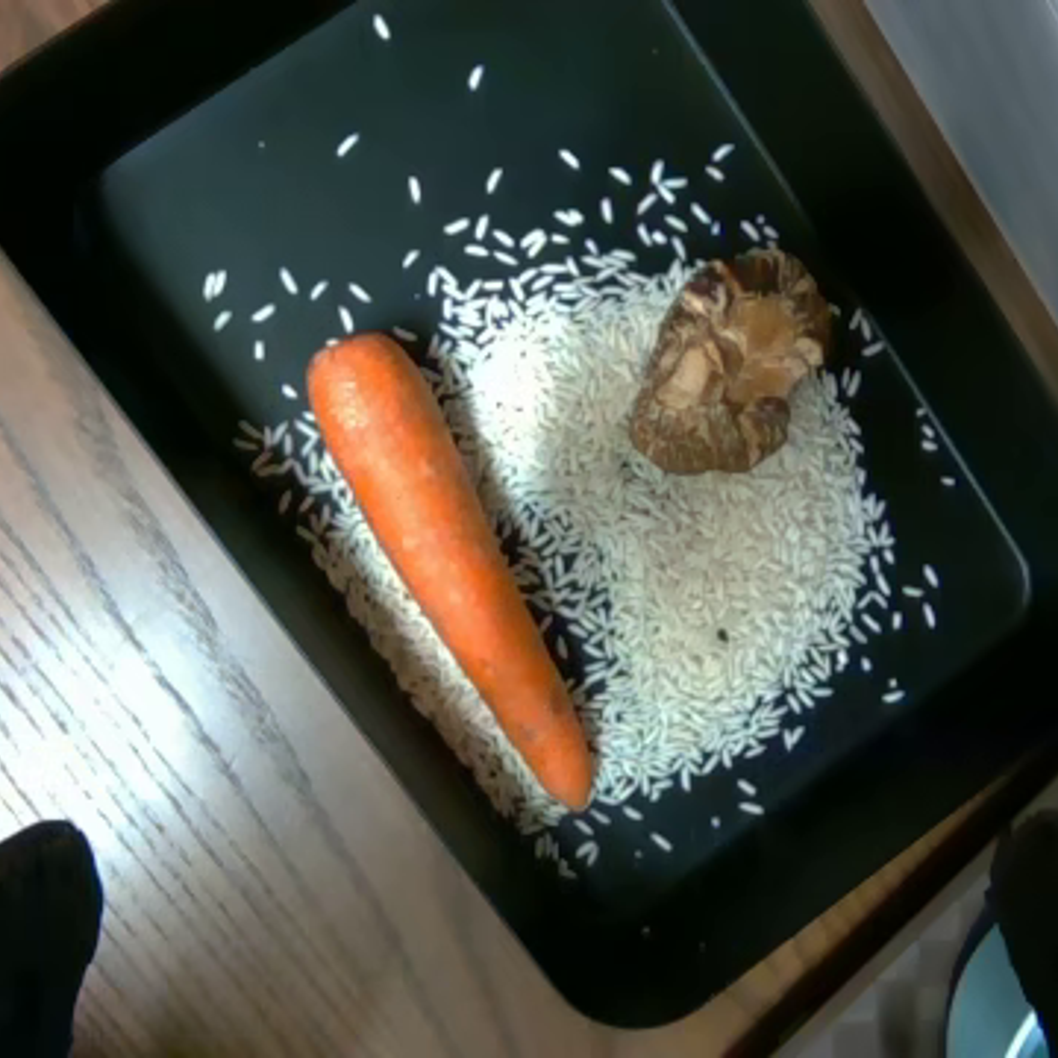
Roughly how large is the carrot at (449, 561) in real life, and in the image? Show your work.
Actual size ≈ 13.2 cm
Edges: (341, 345), (571, 805)
Apparent size = √((571 − 341)² + (805 − 345)²) = 514 px
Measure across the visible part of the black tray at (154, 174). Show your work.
Actual size ≈ 19.3 cm
Edges: (269, 598), (894, 153)
Apparent size = √((894 − 269)² + (598 − 153)²) = 767 px
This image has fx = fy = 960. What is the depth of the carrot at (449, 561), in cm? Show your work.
Depth = focal length × actual size ÷ apparent size = 960 × 13.2 ÷ 514 = 24.7 cm
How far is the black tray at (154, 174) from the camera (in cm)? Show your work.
Depth = focal length × actual size ÷ apparent size = 960 × 19.3 ÷ 767 = 24.2 cm
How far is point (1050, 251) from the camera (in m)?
0.260
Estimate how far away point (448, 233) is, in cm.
25.4
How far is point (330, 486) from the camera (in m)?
0.253
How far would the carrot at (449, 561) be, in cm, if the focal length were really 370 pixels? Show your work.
Depth = focal length × actual size ÷ apparent size = 370 × 13.2 ÷ 514 = 9.5 cm
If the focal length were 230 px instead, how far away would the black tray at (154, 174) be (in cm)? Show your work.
Depth = focal length × actual size ÷ apparent size = 230 × 19.3 ÷ 767 = 5.8 cm
